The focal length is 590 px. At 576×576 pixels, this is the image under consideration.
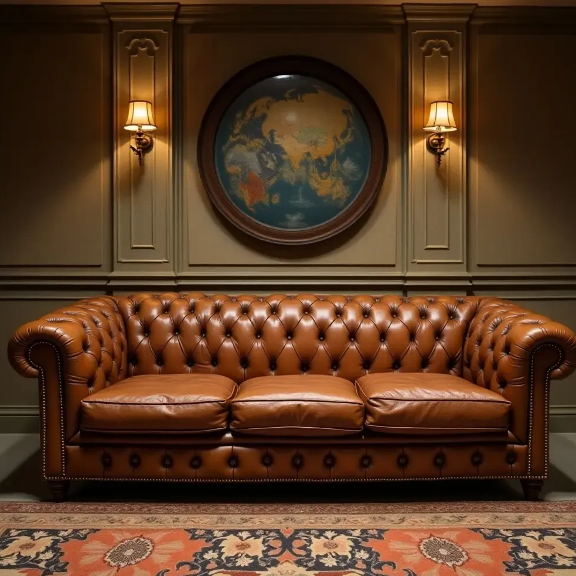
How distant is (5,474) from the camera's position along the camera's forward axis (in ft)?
8.95

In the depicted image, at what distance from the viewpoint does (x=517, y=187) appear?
11.3 feet

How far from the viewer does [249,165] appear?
3376 millimetres

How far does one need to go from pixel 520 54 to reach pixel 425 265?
1.33 metres

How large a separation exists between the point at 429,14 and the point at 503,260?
1.45m

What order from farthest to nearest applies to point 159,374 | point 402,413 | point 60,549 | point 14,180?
1. point 14,180
2. point 159,374
3. point 402,413
4. point 60,549

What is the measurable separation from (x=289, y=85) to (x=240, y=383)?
5.57ft

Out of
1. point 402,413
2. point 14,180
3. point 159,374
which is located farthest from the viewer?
point 14,180

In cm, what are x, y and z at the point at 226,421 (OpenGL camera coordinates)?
(-25, -54, -239)

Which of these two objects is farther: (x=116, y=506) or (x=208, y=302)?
(x=208, y=302)

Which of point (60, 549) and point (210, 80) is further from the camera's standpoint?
point (210, 80)

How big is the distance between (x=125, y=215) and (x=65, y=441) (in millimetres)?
1429

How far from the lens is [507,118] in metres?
3.41

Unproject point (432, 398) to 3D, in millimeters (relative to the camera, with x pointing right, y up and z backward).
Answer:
(576, -441, -2362)

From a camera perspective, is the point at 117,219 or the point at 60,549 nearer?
the point at 60,549

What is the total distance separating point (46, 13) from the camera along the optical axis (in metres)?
3.39

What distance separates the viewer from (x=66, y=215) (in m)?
3.44

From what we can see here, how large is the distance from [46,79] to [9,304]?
51.7 inches

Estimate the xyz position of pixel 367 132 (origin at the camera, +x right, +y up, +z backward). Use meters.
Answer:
(0.45, 0.89, -3.38)

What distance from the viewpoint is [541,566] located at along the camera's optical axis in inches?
73.1

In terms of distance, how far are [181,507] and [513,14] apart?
3.13m

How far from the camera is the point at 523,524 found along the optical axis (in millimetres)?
2162

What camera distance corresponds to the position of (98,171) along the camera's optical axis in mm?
3423
